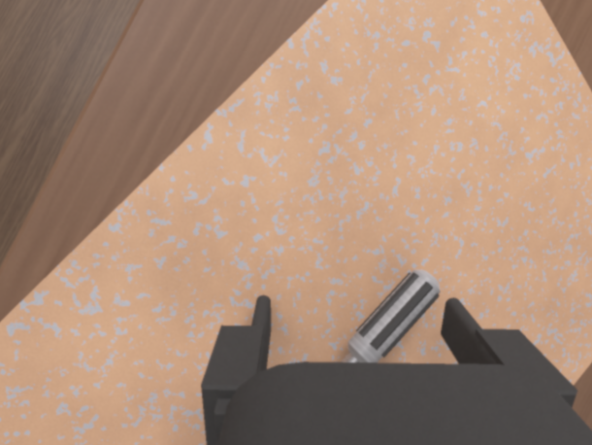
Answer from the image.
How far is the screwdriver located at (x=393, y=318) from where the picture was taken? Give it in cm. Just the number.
17.8

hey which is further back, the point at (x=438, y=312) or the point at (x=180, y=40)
point at (x=438, y=312)

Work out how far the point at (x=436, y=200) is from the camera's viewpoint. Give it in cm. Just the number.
19.6

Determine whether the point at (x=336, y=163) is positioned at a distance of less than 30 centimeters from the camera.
yes

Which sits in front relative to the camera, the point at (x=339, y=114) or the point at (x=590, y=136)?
point at (x=339, y=114)

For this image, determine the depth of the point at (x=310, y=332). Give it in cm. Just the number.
18.5

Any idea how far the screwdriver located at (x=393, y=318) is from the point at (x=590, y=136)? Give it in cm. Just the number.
17.1

